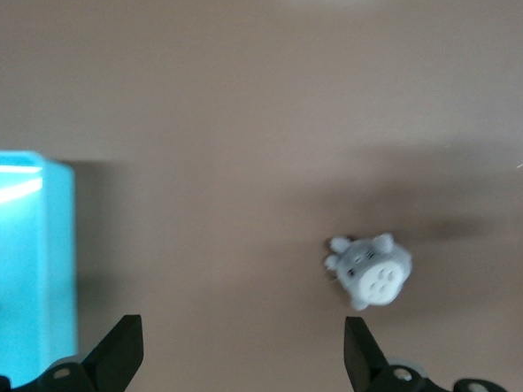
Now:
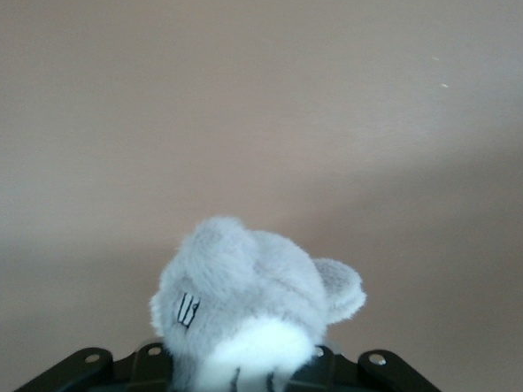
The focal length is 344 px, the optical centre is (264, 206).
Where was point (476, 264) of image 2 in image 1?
[455, 250]
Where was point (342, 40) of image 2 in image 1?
[394, 116]
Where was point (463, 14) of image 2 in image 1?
[463, 107]
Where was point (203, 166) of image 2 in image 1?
[313, 180]
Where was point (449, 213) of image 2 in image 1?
[443, 220]
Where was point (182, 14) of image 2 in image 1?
[311, 95]
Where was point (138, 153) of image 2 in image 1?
[280, 169]
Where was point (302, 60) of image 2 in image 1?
[372, 126]
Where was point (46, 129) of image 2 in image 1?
[234, 151]
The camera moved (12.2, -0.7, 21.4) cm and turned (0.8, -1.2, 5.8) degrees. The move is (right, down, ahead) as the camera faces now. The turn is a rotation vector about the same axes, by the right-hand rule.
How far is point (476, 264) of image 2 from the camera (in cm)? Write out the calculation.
Match in image 1: (455, 250)
Lens distortion: small
Without the rotation = (455, 250) rotated by (-0.8, 1.2, -5.8) degrees = (469, 235)
Disparity in y = 235 - 264 = -29 px
Pixels from centre = 235 - 206 = 29 px
Depth = (focal length * move down - pixels from centre * move ahead) / disparity = (344 * (-0.7) - 29 * 21.4) / (-29) = (-240.8 - 620.6) / (-29) = -861.4 / (-29) = 29.7 cm
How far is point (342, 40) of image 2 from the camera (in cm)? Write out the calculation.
Match in image 1: (394, 116)
Lens distortion: small
Without the rotation = (394, 116) rotated by (-0.8, 1.2, -5.8) degrees = (392, 107)
Disparity in y = 107 - 40 = 67 px
Pixels from centre = 107 - 206 = -99 px
Depth = (focal length * move down - pixels from centre * move ahead) / disparity = (344 * (-0.7) - (-99) * 21.4) / 67 = (-240.8 - (-2118.6)) / 67 = 1877.8 / 67 = 28.0 cm
